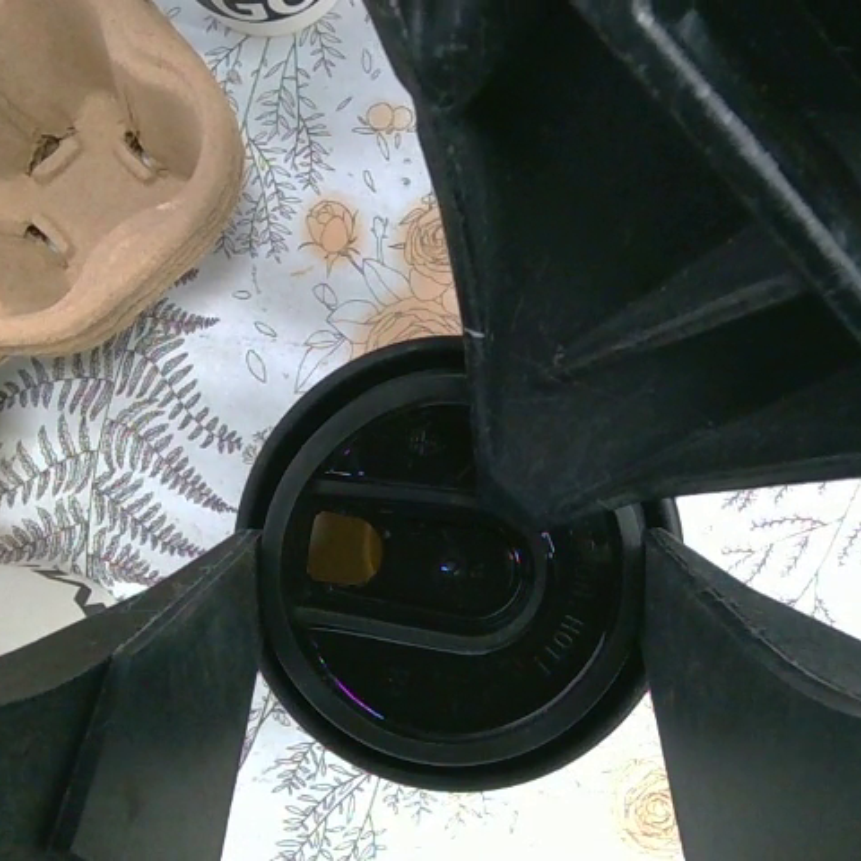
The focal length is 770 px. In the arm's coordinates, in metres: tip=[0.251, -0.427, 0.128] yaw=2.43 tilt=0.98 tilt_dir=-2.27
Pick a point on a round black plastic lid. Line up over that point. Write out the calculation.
Round black plastic lid: at (456, 668)
Where the gripper would land: (457, 535)
Gap right in the image ≈ 0.000 m
Gap up in the image ≈ -0.025 m
Image right, in the arm's axes = (cos(yaw), sin(yaw)) = (cos(2.43), sin(2.43)) = (-0.757, 0.653)
Image up, in the arm's axes = (-sin(yaw), cos(yaw)) = (-0.653, -0.757)
Move = gap right × image right + gap up × image up = 0.000 × (-0.757, 0.653) + (-0.025) × (-0.653, -0.757) = (0.016, 0.019) m
Goal = tip + move = (0.251, -0.427) + (0.016, 0.019) = (0.267, -0.408) m
Distance to move = √(0.016² + 0.019²) = 0.025 m
Lined up before the move (within 0.02 m)? 0.025 ≥ 0.02, so no
